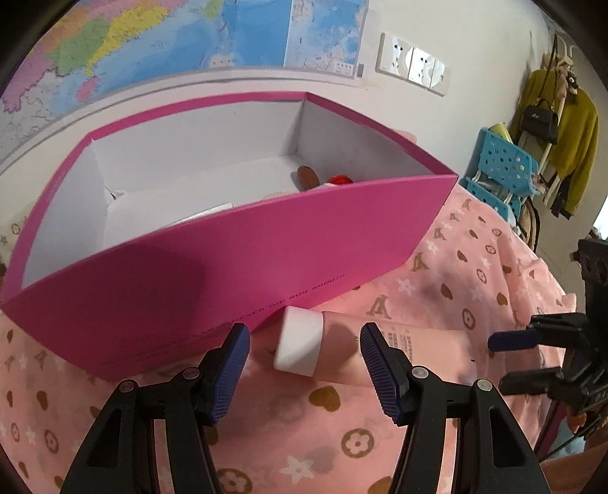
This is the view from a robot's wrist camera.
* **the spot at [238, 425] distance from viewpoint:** 11cm
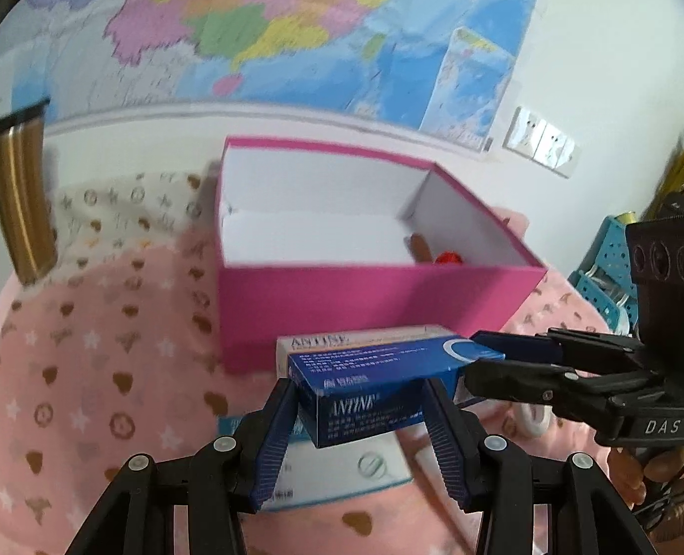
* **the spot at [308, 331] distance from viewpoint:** 21cm
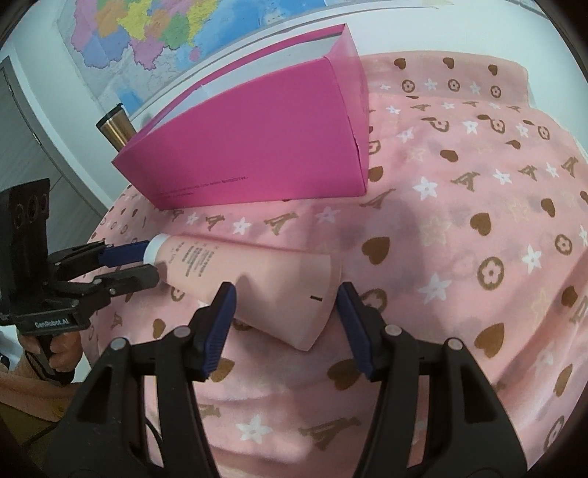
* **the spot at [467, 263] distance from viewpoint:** 10cm
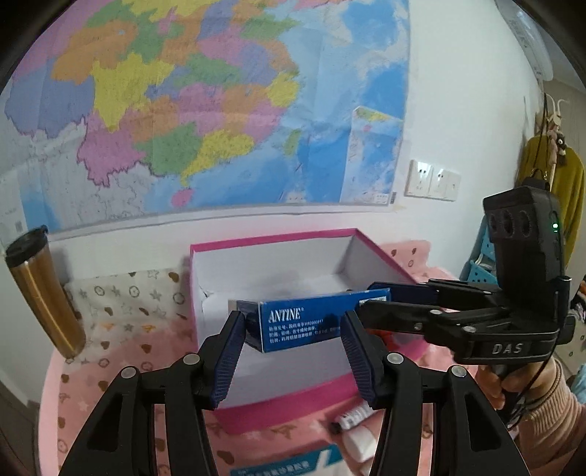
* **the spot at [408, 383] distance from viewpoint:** 6cm
